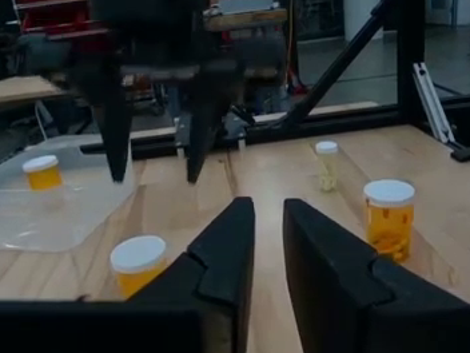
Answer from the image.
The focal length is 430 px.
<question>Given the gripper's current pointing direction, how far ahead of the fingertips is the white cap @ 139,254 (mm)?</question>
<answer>200 millimeters</answer>
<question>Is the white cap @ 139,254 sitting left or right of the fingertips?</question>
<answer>left</answer>
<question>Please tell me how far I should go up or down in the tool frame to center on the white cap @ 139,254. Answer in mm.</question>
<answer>down 144 millimeters</answer>
